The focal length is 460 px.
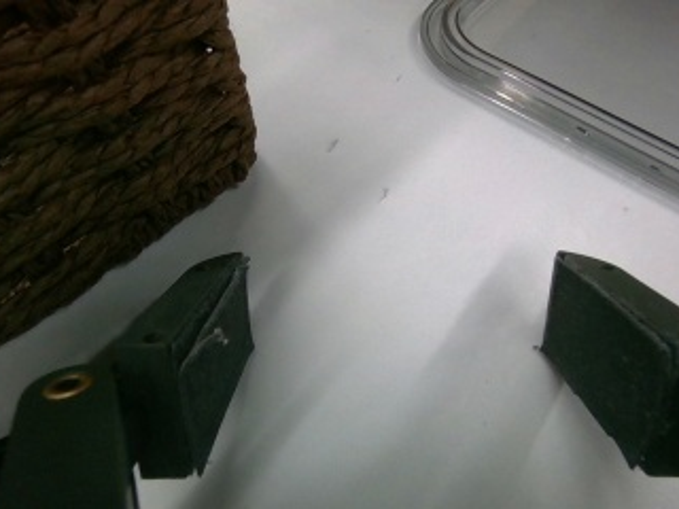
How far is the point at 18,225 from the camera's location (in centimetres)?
8.7

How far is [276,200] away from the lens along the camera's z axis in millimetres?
123

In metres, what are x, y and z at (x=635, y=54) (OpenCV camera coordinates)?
(0.099, -0.067, 0.150)

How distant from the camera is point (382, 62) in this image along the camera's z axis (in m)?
0.150

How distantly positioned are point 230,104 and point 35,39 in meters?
0.040

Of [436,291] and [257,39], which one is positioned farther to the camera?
[257,39]

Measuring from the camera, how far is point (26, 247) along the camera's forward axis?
0.090 meters

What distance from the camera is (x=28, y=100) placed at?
7.6 cm

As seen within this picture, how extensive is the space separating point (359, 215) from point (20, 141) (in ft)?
0.238

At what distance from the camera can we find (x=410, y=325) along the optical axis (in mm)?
105

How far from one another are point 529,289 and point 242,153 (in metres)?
0.078

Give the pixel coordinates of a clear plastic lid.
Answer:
[648,85]

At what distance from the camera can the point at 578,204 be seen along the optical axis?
0.395 ft

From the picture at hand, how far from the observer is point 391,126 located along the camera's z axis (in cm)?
13.6

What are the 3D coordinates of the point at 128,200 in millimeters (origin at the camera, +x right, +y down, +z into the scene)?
(-45, -12, 100)

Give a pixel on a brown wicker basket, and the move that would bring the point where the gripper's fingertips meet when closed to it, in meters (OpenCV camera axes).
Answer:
(32, 128), offset (-0.065, -0.029, -0.034)

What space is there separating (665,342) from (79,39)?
9.9 centimetres

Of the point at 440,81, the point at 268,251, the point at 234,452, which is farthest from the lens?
the point at 440,81

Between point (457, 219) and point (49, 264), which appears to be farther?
point (457, 219)
